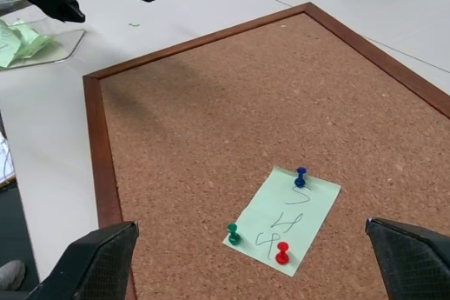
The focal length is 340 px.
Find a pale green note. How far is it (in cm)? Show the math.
Location: (285, 220)
Endpoints: (252, 198), (316, 233)
Apparent size = √((316 − 252)² + (233 − 198)²) = 73 px
True size ≈ 5.0 cm
Distance from the camera = focal length × true size ÷ apparent size = 340 × 5.0 ÷ 73 = 23.3 cm
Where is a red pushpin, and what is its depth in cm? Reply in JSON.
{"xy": [283, 250], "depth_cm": 19.9}
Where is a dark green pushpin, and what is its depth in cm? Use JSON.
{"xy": [234, 230], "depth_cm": 21.2}
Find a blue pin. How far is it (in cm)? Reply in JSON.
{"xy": [301, 174], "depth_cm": 23.6}
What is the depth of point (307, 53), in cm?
34.8
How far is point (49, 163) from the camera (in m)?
0.314
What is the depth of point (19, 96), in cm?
40.7
